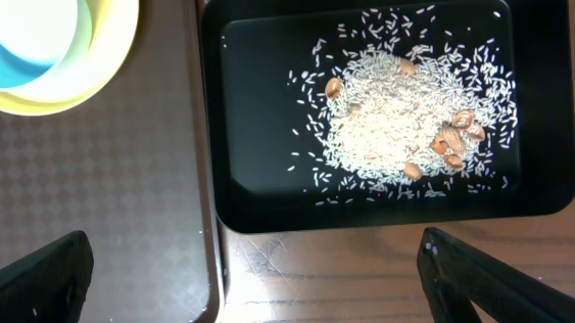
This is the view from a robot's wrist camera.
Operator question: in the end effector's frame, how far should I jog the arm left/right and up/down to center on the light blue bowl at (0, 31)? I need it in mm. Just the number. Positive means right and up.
-222, 36
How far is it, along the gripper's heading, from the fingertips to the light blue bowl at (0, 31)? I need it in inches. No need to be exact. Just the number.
9
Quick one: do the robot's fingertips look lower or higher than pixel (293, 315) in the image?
higher
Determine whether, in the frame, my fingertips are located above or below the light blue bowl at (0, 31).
below
